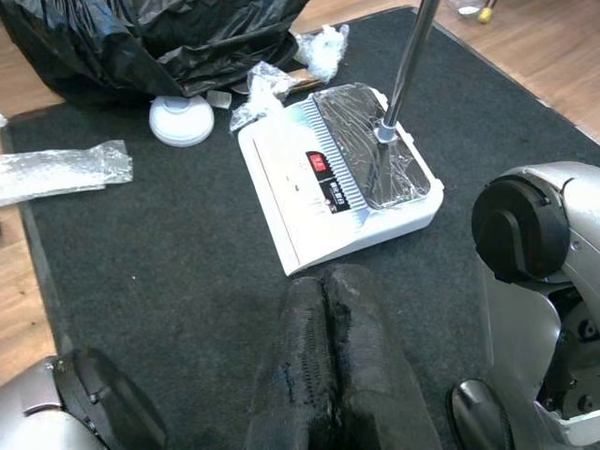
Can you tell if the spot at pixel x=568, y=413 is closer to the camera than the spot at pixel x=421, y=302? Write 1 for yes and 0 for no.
1
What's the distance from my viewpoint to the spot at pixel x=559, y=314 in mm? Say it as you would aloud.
two hundred ninety-six millimetres
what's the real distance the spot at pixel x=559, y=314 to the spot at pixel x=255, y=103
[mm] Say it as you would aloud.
five hundred forty millimetres
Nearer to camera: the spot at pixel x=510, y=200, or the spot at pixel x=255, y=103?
the spot at pixel x=510, y=200
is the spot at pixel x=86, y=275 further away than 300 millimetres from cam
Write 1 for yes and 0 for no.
1
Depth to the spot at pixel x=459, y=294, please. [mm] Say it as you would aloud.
five hundred fifty-three millimetres
